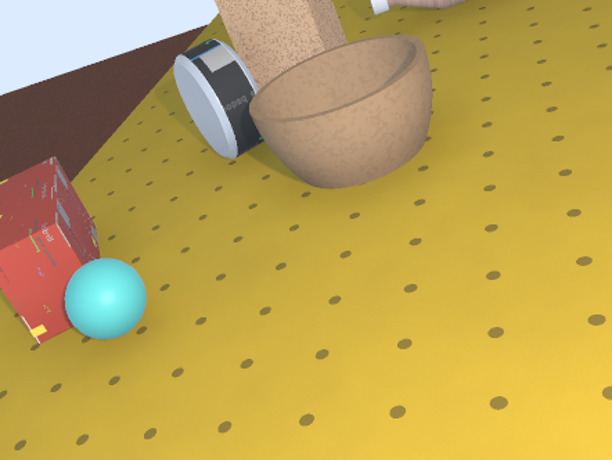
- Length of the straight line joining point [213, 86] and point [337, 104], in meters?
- 0.086 meters.
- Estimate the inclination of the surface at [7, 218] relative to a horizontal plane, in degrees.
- 0 degrees.
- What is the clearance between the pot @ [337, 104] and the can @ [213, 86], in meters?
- 0.015 meters.
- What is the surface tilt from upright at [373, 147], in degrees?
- 16 degrees.
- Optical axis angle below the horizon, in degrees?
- 29 degrees.
